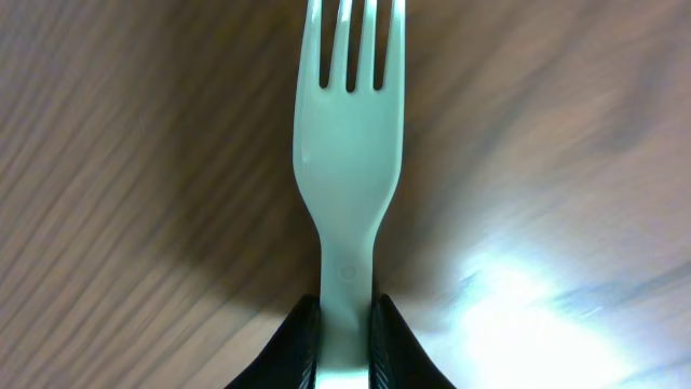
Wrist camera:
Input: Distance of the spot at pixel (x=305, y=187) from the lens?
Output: Close to 3.2 in.
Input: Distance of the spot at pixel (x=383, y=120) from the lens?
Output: Close to 3.1 in.
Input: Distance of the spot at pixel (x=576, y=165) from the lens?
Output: Close to 3.2 in.
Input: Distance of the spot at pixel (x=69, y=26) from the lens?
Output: Close to 3.4 in.
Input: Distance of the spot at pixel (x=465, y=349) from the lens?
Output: Close to 3.8 in.
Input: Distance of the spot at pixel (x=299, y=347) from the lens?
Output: Close to 2.8 in.
